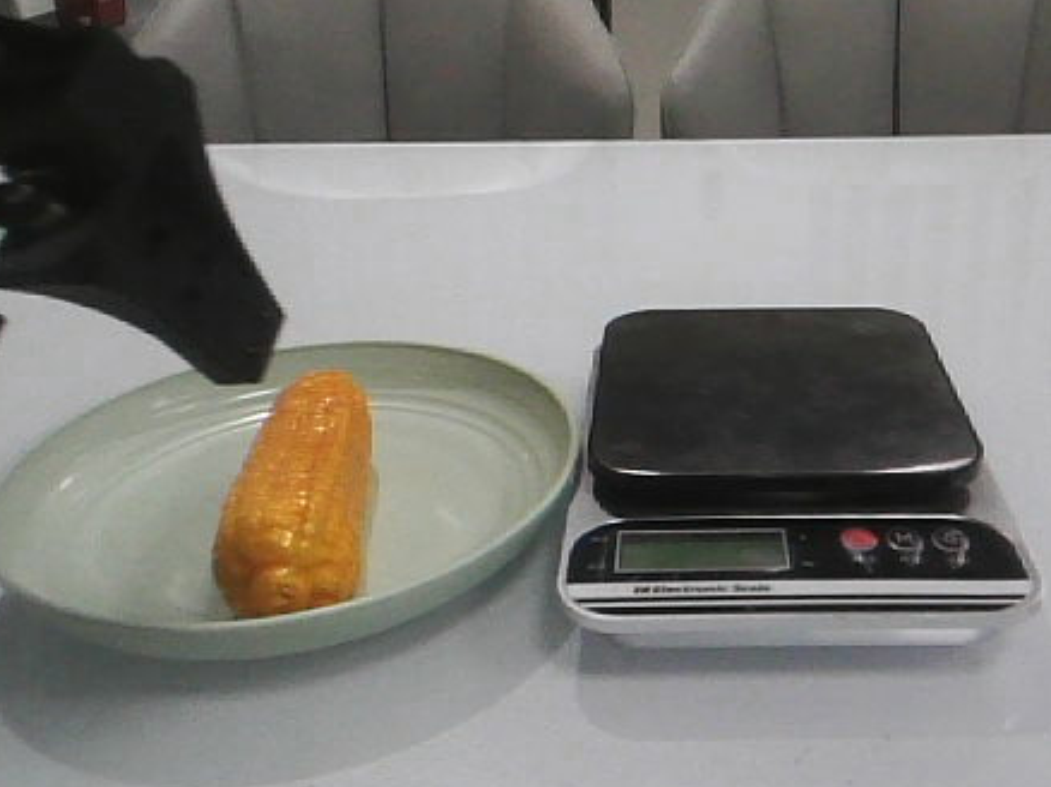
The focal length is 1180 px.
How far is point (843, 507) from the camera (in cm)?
39.2
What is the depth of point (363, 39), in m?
1.208
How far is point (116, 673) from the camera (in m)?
0.363
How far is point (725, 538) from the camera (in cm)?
38.6
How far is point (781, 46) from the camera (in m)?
1.197
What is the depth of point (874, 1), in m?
1.223
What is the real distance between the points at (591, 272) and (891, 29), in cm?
65.6
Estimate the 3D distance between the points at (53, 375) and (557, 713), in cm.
35.6
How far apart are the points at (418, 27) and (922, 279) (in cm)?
73.3
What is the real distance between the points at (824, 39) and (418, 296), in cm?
68.1
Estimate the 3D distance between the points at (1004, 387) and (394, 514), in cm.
27.8
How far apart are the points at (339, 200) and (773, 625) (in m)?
0.588
